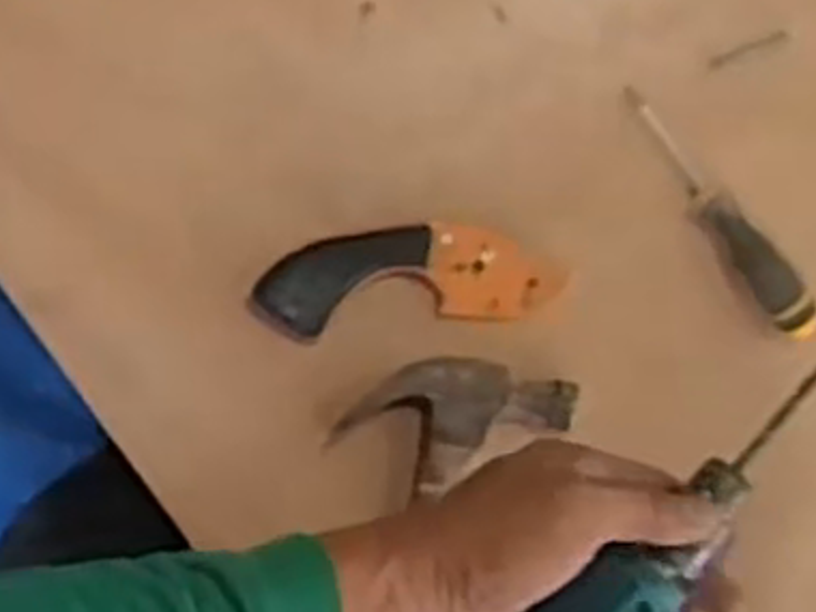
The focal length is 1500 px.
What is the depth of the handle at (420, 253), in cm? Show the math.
Opposite edges: (249, 304), (560, 274)
Physical size: about 17.3 cm
Size in the image = sqrt((560 - 249)^2 + (304 - 274)^2) = 312 px
Distance = focal length * physical size / size in the image = 1500 * 17.3 / 312 = 83.2 cm
